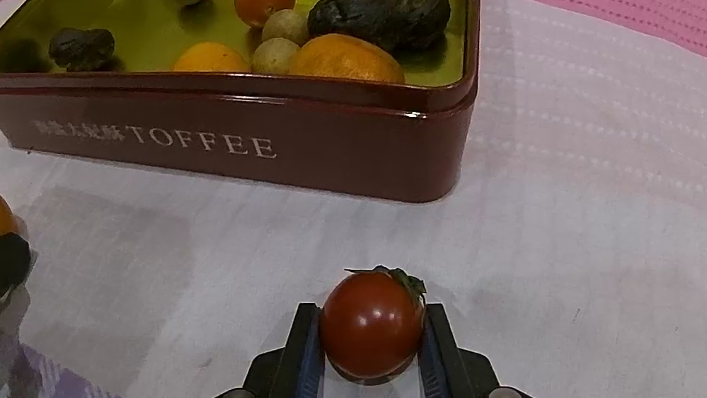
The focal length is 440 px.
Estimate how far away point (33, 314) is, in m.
0.124
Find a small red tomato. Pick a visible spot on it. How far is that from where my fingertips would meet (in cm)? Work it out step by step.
Where the fingertips would meet: pixel (375, 329), depth ~ 12.9 cm
Small red tomato: pixel (370, 326), depth ~ 10.1 cm
Ahead = object depth - fingertip depth = 10.1 - 12.9 = -2.8 cm
Right of the fingertips ~ -0.1 cm
Down from the fingertips ~ -0.9 cm
Total distance = sqrt(ahead**2 + right**2 + down**2) = sqrt((-2.8)**2 + (-0.1)**2 + (-0.9)**2) = 2.9 cm
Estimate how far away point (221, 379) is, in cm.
11.6
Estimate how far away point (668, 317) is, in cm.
12.2
